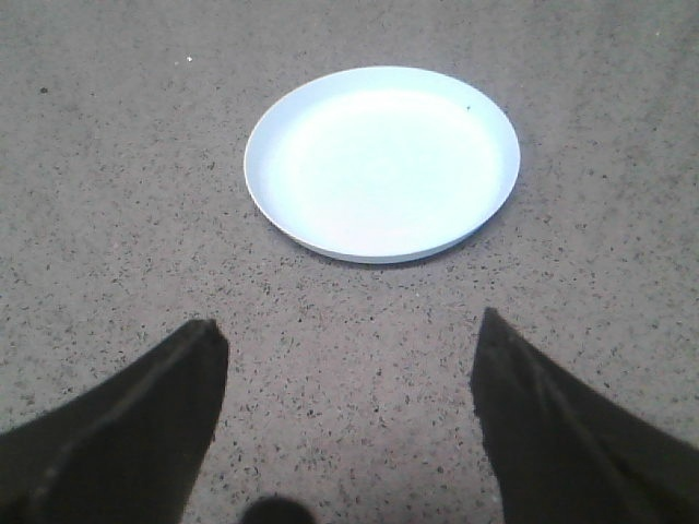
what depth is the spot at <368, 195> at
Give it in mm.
363
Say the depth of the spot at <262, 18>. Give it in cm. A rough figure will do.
52
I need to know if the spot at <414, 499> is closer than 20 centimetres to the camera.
nope
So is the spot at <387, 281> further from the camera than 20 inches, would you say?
nope
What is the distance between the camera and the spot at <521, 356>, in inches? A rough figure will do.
4
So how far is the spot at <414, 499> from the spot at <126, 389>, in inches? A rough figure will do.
8
